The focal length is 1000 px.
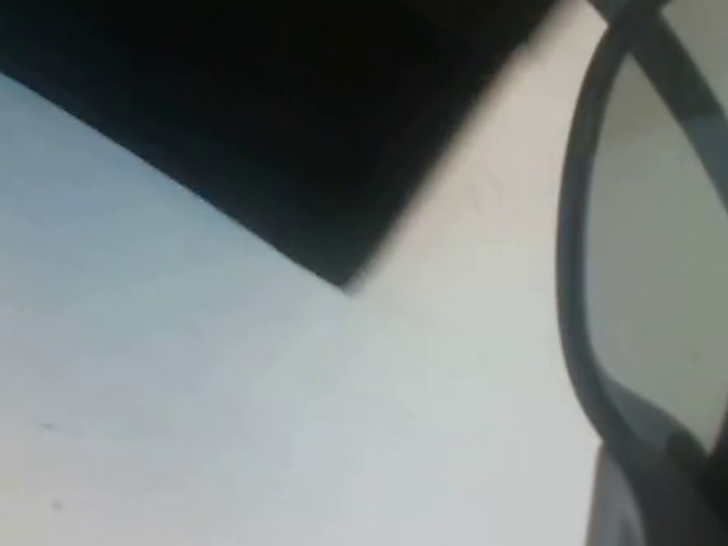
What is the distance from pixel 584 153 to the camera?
238 millimetres

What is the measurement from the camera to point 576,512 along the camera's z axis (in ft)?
0.833

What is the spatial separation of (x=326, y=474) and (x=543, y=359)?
0.063 meters

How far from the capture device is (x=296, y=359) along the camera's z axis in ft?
0.841

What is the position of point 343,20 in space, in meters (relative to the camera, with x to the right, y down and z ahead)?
(-0.005, -0.054, 0.219)

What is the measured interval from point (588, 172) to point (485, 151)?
2.4cm

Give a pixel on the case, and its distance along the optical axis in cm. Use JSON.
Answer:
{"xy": [235, 67], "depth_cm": 22.3}

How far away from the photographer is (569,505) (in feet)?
0.832

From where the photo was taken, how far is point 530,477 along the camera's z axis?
10.00 inches

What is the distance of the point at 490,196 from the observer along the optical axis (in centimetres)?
24.4

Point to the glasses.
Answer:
(689, 249)

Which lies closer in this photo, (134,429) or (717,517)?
(717,517)

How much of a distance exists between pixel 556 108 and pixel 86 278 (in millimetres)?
125

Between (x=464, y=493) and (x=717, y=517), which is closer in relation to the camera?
(x=717, y=517)

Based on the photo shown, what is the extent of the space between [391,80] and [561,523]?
0.119 meters

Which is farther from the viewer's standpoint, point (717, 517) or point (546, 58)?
point (546, 58)

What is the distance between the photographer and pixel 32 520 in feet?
0.899

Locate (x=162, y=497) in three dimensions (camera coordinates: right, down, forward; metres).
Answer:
(-0.055, 0.061, 0.268)

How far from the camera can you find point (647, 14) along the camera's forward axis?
0.230 m
